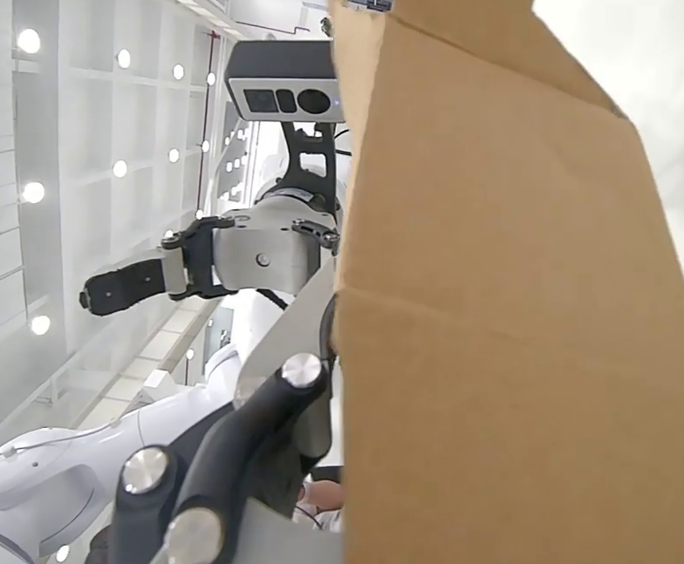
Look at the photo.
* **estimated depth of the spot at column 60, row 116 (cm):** 447.6
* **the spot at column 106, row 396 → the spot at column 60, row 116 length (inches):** 137.6
